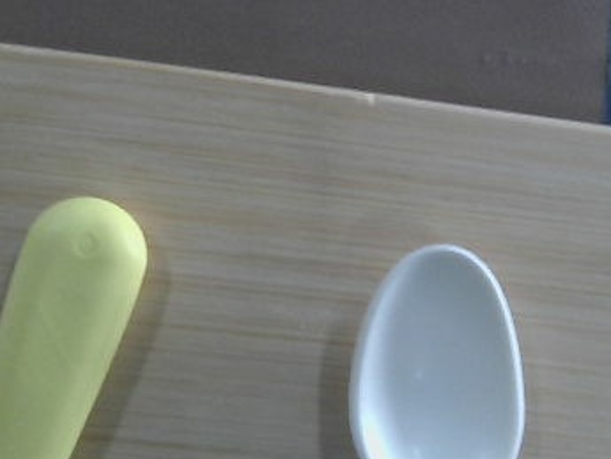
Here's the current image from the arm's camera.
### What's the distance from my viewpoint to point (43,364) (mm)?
154 millimetres

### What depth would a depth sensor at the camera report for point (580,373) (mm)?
168 millimetres

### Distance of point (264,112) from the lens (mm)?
166 millimetres

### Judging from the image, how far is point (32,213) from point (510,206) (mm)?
95 millimetres

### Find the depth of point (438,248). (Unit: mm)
160 millimetres

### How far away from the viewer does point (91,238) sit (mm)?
155 millimetres

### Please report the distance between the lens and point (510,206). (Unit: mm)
169 millimetres

